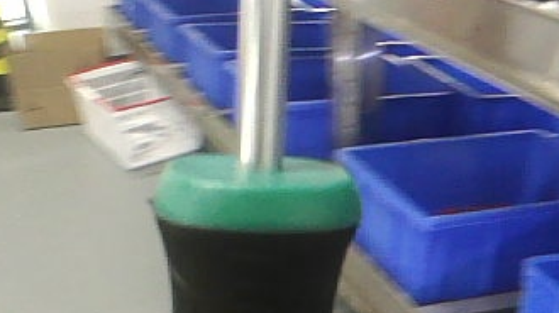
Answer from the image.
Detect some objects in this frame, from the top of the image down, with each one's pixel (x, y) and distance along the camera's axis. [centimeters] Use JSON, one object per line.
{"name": "brown cardboard box", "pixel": [39, 70], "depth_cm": 319.3}
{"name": "blue plastic bin", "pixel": [410, 104], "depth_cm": 196.3}

